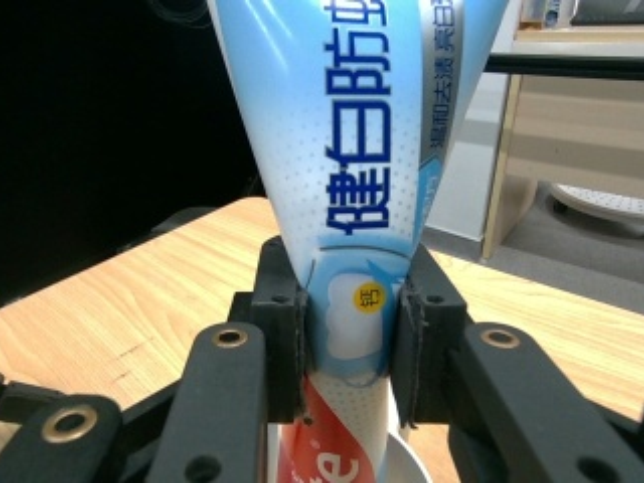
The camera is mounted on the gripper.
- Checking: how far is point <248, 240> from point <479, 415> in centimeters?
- 44.4cm
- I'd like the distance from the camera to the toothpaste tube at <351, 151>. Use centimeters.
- 7.2cm
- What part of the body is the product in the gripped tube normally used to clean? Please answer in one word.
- Teeth
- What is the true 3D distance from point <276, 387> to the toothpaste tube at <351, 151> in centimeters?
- 4.4cm
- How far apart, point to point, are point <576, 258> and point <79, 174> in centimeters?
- 161.0cm
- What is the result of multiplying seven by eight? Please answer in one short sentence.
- Seven multiplied by eight equals fifty-six.
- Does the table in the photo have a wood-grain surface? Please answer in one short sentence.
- Yes, the table has a wood-grain surface.
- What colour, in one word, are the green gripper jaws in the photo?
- Black
